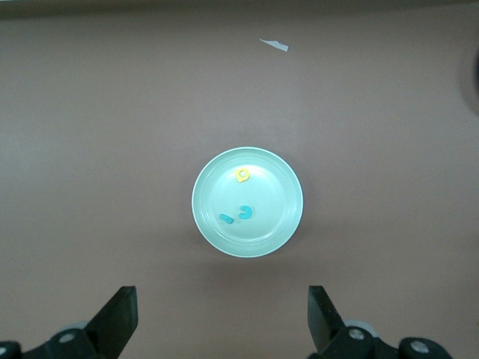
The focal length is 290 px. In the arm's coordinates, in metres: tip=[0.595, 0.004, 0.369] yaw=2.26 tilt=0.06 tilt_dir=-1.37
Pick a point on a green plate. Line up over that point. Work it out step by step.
Green plate: pixel (247, 200)
Going straight down, the gripper lands at: (246, 203)
Gap right in the picture ≈ 0.002 m
Gap up in the picture ≈ 0.007 m
Picture right, in the arm's axes = (cos(yaw), sin(yaw)) = (cos(2.26), sin(2.26)) = (-0.636, 0.772)
Picture up, in the arm's axes = (-sin(yaw), cos(yaw)) = (-0.772, -0.636)
Move = gap right × picture right + gap up × picture up = 0.002 × (-0.636, 0.772) + 0.007 × (-0.772, -0.636) = (-0.007, -0.003) m
New position = tip + move = (0.595, 0.004) + (-0.007, -0.003) = (0.588, 0.001) m
Length of the move = √((-0.007)² + (-0.003)²) = 0.008 m
Lined up already (within 0.02 m)? 0.008 < 0.02, so yes
